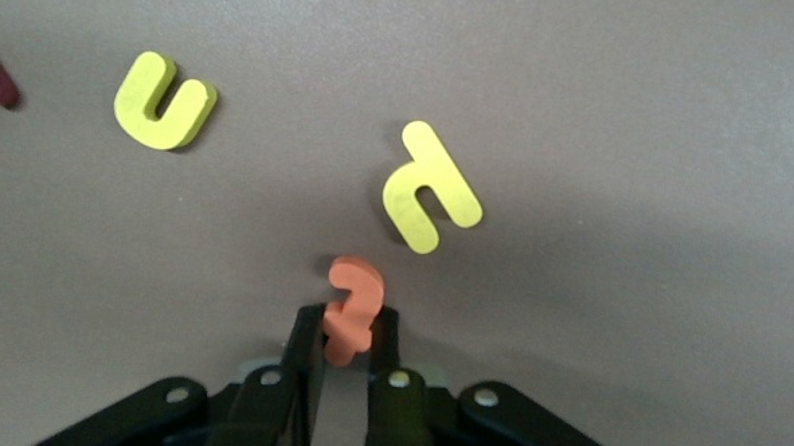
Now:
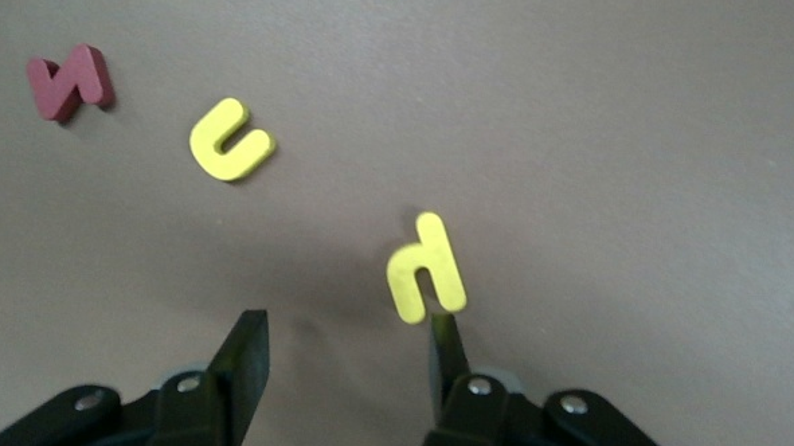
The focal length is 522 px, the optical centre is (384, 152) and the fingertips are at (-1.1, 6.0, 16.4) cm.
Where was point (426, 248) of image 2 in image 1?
[421, 163]
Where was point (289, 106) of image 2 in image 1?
[219, 44]
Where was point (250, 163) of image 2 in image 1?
[192, 121]
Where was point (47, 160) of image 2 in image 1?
out of view
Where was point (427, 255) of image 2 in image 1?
[425, 172]
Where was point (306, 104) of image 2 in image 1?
[238, 36]
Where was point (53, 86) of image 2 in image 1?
out of view
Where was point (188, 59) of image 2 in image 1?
[87, 22]
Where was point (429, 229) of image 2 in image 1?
[419, 141]
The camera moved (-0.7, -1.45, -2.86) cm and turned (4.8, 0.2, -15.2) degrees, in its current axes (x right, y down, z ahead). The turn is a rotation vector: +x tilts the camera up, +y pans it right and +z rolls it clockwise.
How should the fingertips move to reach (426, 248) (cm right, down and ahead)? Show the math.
Match in image 1: (421, 163)
Lens distortion: small
With the camera's turn undone = (421, 163) rotated by (-4.8, -0.2, 15.2) degrees = (409, 216)
Shift in y = 216 - 248 = -32 px
Pixels from centre = 216 - 152 = 64 px
Depth = (focal length * move down - pixels from centre * move ahead) / shift = (522 * (-1.45) - 64 * (-2.86)) / (-32) = (-756.9 - (-183.04)) / (-32) = -573.86 / (-32) = 17.9 cm
Right of the camera = (x - centre x) * depth / focal length = (426 - 384) * 17.9 / 522 = 1.4 cm
Down from the camera = (y - centre y) * depth / focal length = (248 - 152) * 17.9 / 522 = 3.3 cm
Offset = (right, down, depth) - fingertips = (1.4, 3.3, 17.9) - (-1.1, 6.0, 16.4) = (2.5, -2.7, 1.5) cm
Would the fingertips close on that exact spot? no
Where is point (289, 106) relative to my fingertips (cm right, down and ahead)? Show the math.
Match in image 1: (219, 44)
Lens distortion: small
With the camera's turn undone = (219, 44) rotated by (-4.8, -0.2, 15.2) degrees = (248, 49)
Shift in y = 49 - 106 = -57 px
Pixels from centre = 49 - 152 = -103 px
Depth = (focal length * move down - pixels from centre * move ahead) / shift = (522 * (-1.45) - (-103) * (-2.86)) / (-57) = (-756.9 - 294.58) / (-57) = -1051.48 / (-57) = 18.4 cm
Right of the camera = (x - centre x) * depth / focal length = (289 - 384) * 18.4 / 522 = -3.3 cm
Down from the camera = (y - centre y) * depth / focal length = (106 - 152) * 18.4 / 522 = -1.6 cm
Offset = (right, down, depth) - fingertips = (-3.3, -1.6, 18.4) - (-1.1, 6.0, 16.4) = (-2.2, -7.6, 2.0) cm
Would the fingertips close on that exact spot? no
